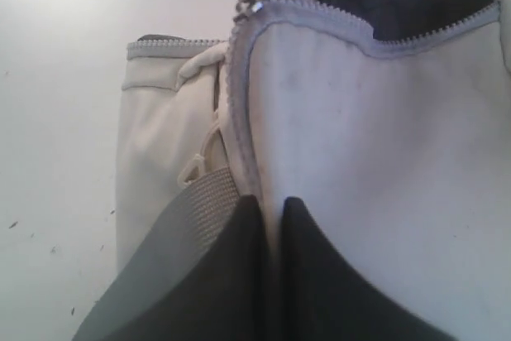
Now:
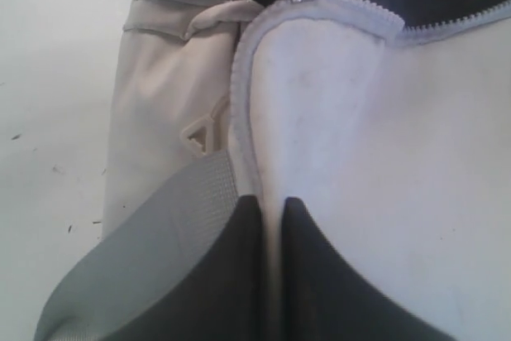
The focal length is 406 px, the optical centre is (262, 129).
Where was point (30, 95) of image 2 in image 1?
[25, 182]
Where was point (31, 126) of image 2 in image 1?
[29, 212]
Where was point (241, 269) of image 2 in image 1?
on the gripper
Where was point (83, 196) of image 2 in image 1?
[84, 276]
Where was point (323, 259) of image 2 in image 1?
on the gripper
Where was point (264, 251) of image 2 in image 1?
on the gripper
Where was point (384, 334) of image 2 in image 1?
on the gripper
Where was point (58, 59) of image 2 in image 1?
[50, 142]
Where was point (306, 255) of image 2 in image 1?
on the gripper
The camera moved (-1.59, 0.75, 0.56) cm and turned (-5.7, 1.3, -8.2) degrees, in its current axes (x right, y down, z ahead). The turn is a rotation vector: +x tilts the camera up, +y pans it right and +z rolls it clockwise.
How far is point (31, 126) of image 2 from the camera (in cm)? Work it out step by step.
Match in image 1: (29, 212)
Lens distortion: small
Without the rotation = (29, 212) rotated by (5.7, -1.3, 8.2) degrees = (13, 137)
Shift in x = 13 − 31 = -18 px
Pixels from centre = 13 − 262 = -249 px
Depth = (focal length × move right − pixels from centre × move ahead) ÷ shift = (406 × (-1.59) − (-249) × 0.56) ÷ (-18) = (-645.54 − (-139.44)) ÷ (-18) = -506.1 ÷ (-18) = 28.1 cm
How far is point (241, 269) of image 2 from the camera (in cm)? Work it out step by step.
Match in image 1: it moves with the camera, so can't triangulate
Estimated depth ≈ 8.0 cm
